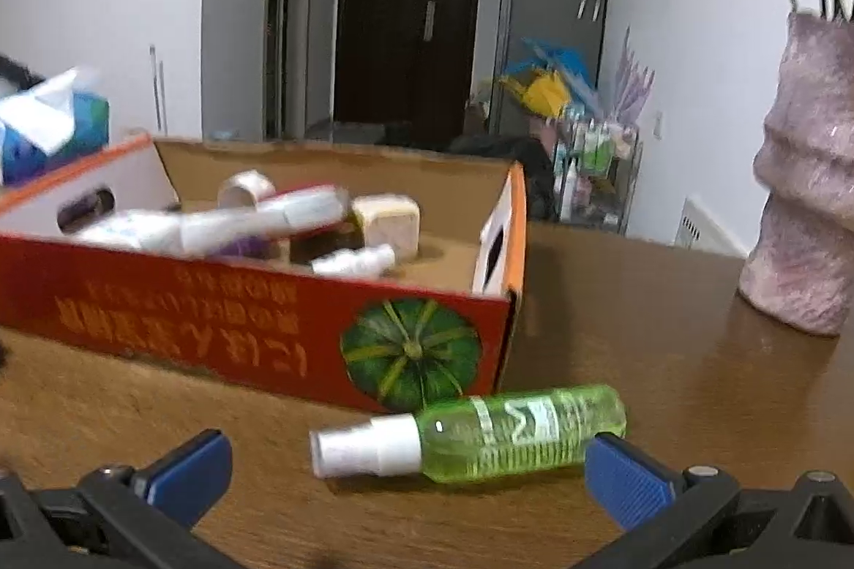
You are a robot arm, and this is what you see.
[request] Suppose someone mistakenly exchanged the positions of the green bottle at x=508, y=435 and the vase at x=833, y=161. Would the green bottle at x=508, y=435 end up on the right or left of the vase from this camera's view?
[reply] right
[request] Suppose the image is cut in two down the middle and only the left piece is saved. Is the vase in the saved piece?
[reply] no
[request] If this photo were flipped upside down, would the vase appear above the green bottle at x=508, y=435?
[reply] no
